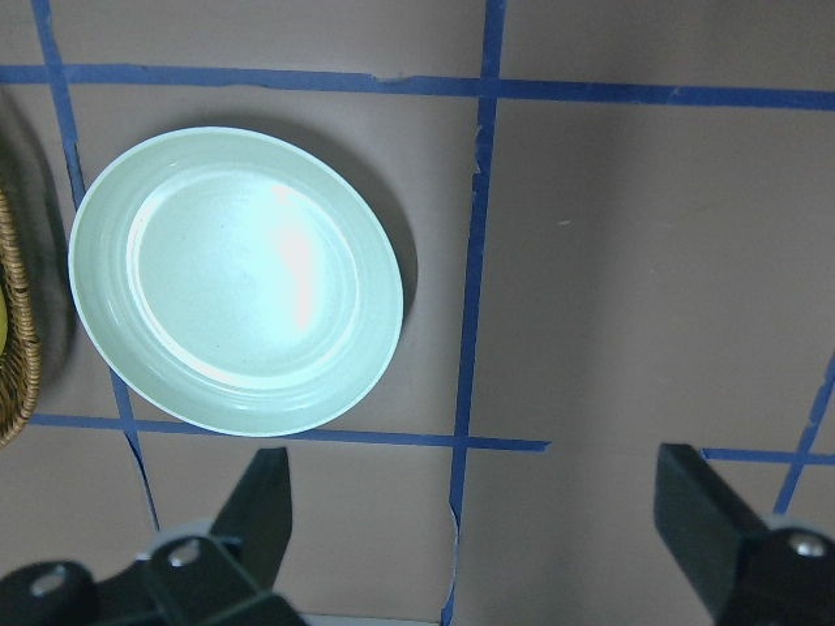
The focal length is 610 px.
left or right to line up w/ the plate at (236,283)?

Left

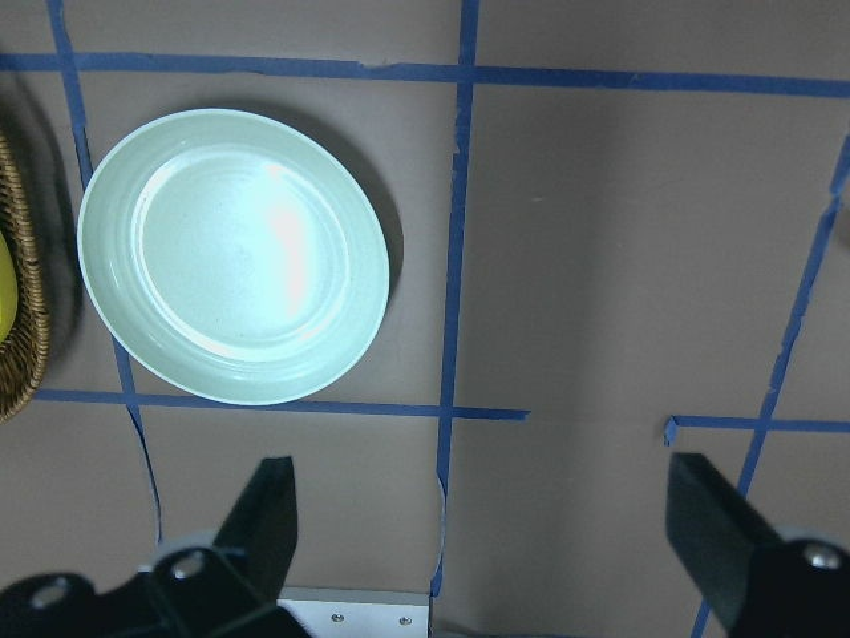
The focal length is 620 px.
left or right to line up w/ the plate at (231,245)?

Left

